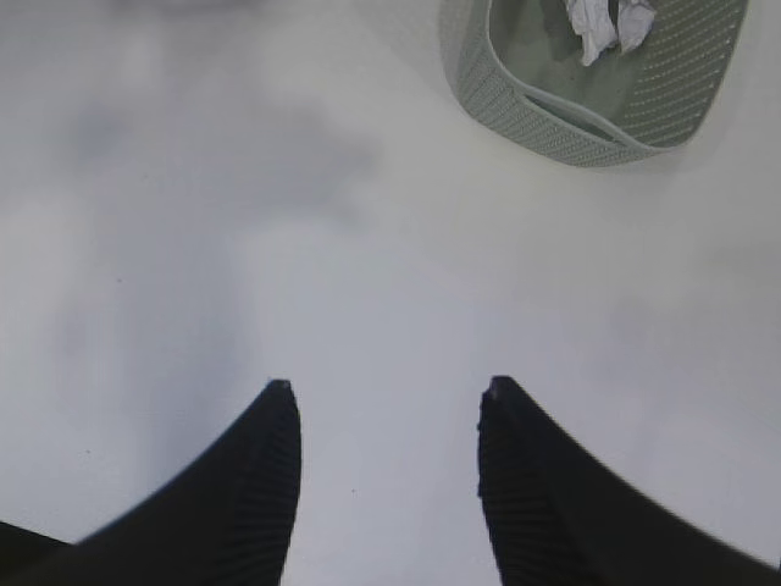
What is the lateral distance, with direction, from the gripper tips to the basket at pixel (574, 116)? 11.4 centimeters right
how far till the fingertips are even with the basket at pixel (574, 116) 25.5 centimeters
